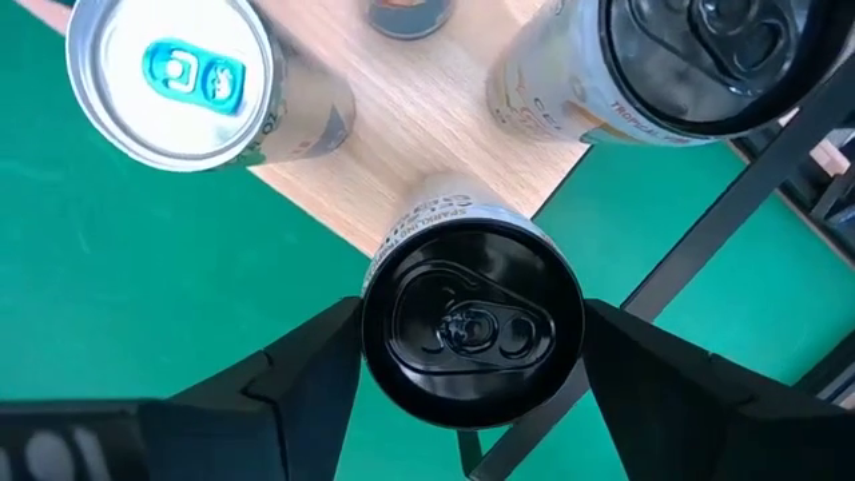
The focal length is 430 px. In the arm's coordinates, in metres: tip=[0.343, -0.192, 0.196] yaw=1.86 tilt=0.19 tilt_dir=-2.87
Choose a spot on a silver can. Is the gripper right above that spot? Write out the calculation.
Silver can: at (203, 92)
Going straight down, the gripper lands at: (472, 316)
Gap right in the picture ≈ -0.070 m
Gap up in the picture ≈ 0.056 m
Picture right, in the arm's axes = (cos(yaw), sin(yaw)) = (cos(1.86), sin(1.86)) = (-0.285, 0.958)
Picture up, in the arm's axes = (-sin(yaw), cos(yaw)) = (-0.958, -0.285)
Move = gap right × picture right + gap up × picture up = -0.070 × (-0.285, 0.958) + 0.056 × (-0.958, -0.285) = (-0.034, -0.083) m
New position = tip + move = (0.343, -0.192) + (-0.034, -0.083) = (0.309, -0.275) m
Distance to move = √((-0.034)² + (-0.083)²) = 0.090 m
Lined up (within 0.02 m)? 0.090 ≥ 0.02, so no
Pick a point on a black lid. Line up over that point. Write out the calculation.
Black lid: at (473, 322)
Going straight down, the gripper lands at: (472, 316)
Gap right in the picture ≈ 0.000 m
Gap up in the picture ≈ 0.002 m
Picture right, in the arm's axes = (cos(yaw), sin(yaw)) = (cos(1.86), sin(1.86)) = (-0.285, 0.958)
Picture up, in the arm's axes = (-sin(yaw), cos(yaw)) = (-0.958, -0.285)
Move = gap right × picture right + gap up × picture up = 0.000 × (-0.285, 0.958) + 0.002 × (-0.958, -0.285) = (-0.002, -0.001) m
New position = tip + move = (0.343, -0.192) + (-0.002, -0.001) = (0.341, -0.193) m
Distance to move = √((-0.002)² + (-0.001)²) = 0.002 m
Lined up before the move (within 0.02 m)? 0.002 < 0.02, so yes
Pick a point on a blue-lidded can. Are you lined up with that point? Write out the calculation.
Blue-lidded can: at (405, 19)
Going straight down, the gripper lands at: (472, 316)
Gap right in the picture ≈ -0.024 m
Gap up in the picture ≈ 0.112 m
Picture right, in the arm's axes = (cos(yaw), sin(yaw)) = (cos(1.86), sin(1.86)) = (-0.285, 0.958)
Picture up, in the arm's axes = (-sin(yaw), cos(yaw)) = (-0.958, -0.285)
Move = gap right × picture right + gap up × picture up = -0.024 × (-0.285, 0.958) + 0.112 × (-0.958, -0.285) = (-0.100, -0.055) m
New position = tip + move = (0.343, -0.192) + (-0.100, -0.055) = (0.243, -0.247) m
Distance to move = √((-0.100)² + (-0.055)²) = 0.114 m
Lined up (within 0.02 m)? 0.114 ≥ 0.02, so no
